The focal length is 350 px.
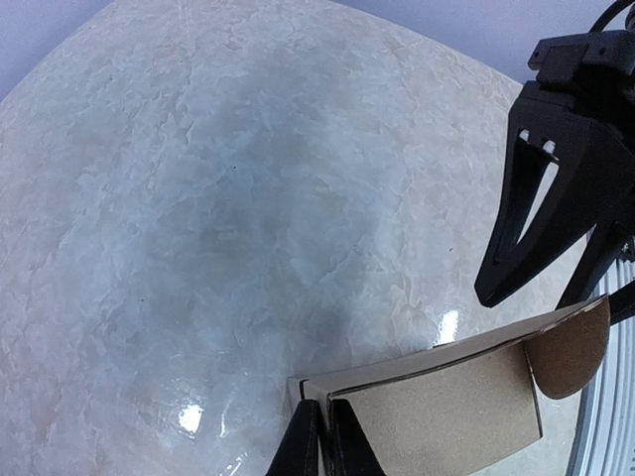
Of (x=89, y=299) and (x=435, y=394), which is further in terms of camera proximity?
(x=89, y=299)

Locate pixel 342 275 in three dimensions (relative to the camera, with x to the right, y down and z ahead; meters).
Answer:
(0.018, 0.027, 0.261)

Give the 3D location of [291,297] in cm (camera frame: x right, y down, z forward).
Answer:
(-1.9, 4.1, 24.7)

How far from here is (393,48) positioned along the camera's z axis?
39.8 centimetres

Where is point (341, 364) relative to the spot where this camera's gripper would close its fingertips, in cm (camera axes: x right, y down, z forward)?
(1.5, 3.7, 13.9)

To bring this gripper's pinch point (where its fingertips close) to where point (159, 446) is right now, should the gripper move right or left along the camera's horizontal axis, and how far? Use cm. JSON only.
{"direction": "left", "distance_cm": 10.7}

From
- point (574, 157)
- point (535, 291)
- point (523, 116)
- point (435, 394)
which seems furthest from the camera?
point (535, 291)

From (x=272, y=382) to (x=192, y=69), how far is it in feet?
1.015

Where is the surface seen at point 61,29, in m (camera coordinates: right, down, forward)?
(-0.348, -0.284, 0.323)

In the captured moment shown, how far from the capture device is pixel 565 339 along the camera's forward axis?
11.8cm

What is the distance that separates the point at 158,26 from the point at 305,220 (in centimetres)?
32.3

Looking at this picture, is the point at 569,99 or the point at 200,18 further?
the point at 200,18

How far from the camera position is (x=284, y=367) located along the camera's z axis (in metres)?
0.226

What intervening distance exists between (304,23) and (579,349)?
442mm

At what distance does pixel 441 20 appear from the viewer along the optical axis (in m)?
0.433

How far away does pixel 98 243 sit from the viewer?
0.235 meters

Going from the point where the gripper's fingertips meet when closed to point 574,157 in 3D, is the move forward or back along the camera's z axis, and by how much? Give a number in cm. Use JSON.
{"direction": "back", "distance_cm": 1.8}

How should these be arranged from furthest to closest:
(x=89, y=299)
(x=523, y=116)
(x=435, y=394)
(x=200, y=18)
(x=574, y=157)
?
(x=200, y=18) > (x=89, y=299) > (x=435, y=394) > (x=523, y=116) > (x=574, y=157)

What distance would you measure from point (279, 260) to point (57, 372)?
19.0 cm

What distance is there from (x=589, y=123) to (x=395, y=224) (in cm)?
21.9

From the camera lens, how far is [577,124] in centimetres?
7.5

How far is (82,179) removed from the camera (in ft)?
0.830

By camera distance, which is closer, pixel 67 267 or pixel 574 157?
pixel 574 157

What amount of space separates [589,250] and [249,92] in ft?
1.022

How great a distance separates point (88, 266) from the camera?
227mm

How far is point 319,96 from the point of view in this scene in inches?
13.15

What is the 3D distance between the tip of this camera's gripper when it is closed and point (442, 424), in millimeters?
65
